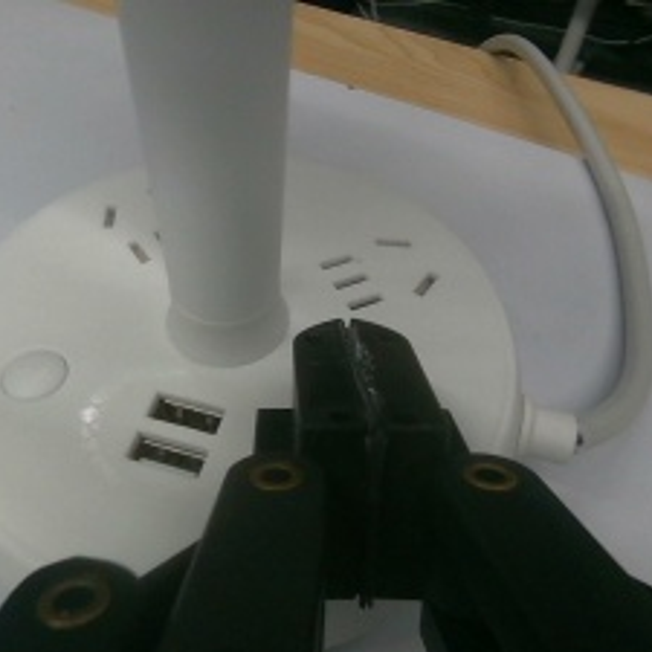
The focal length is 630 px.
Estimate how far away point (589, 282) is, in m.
0.178
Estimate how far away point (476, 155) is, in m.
0.215
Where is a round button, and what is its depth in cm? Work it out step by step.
Position in the image: (33, 375)
Edges: (1, 375), (65, 375)
Apparent size = 65 - 1 = 64 px
Real size ~ 1.2 cm
Distance = focal length * real size / apparent size = 630 * 1.2 / 64 = 11.8 cm
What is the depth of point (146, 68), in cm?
7.9
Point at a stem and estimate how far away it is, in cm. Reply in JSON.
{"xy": [210, 160], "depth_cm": 8.8}
